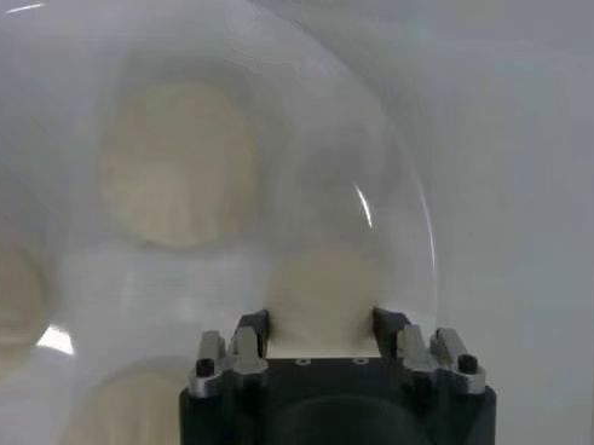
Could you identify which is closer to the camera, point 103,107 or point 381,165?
point 103,107

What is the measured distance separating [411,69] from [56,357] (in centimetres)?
25.7

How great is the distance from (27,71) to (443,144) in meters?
0.23

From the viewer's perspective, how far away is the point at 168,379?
21.6cm

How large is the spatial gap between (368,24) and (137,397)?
0.25 meters

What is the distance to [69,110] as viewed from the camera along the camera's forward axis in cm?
19.3

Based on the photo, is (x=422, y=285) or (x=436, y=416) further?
(x=422, y=285)

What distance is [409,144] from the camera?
0.25 metres

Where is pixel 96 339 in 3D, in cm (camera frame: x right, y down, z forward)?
(-10.3, 6.0, 20.5)

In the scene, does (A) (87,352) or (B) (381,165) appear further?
(B) (381,165)

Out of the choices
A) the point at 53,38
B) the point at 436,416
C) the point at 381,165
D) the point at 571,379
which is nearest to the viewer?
the point at 436,416

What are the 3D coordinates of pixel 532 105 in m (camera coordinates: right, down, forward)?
(0.165, -0.082, 0.275)

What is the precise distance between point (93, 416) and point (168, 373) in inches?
1.63

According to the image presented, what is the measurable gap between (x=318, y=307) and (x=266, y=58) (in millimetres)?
138

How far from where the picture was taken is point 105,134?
0.20 meters

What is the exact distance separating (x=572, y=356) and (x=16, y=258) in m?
0.38

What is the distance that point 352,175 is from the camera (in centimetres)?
23.2

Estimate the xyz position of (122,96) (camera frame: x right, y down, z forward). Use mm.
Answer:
(-86, -62, 199)

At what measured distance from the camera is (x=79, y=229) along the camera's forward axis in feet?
0.66

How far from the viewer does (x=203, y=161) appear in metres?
0.21

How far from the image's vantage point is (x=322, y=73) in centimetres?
21.6

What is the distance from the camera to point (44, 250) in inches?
7.72

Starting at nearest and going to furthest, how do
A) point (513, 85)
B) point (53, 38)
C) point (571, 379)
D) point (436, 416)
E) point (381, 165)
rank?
point (436, 416), point (53, 38), point (381, 165), point (513, 85), point (571, 379)
